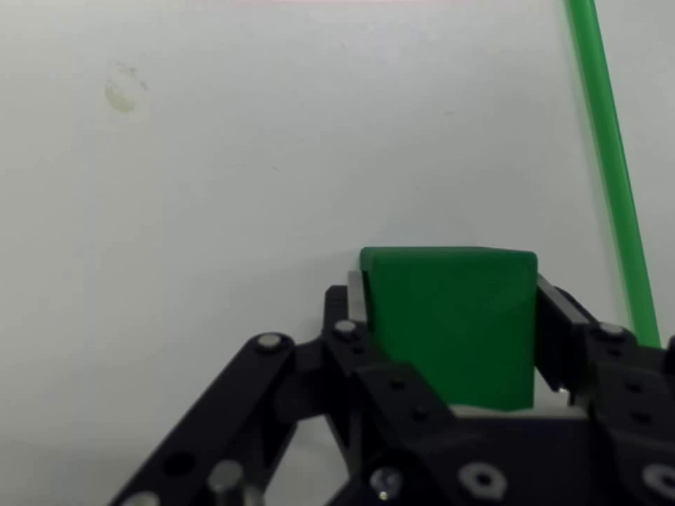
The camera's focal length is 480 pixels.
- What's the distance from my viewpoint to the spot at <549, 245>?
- roughly 19.4 cm
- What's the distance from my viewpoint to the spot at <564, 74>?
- roughly 19.2 cm
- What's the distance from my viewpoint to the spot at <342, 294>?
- roughly 15.9 cm
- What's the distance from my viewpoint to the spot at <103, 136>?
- roughly 18.3 cm
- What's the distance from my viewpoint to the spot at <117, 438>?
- roughly 18.6 cm
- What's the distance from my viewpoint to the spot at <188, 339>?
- roughly 18.7 cm
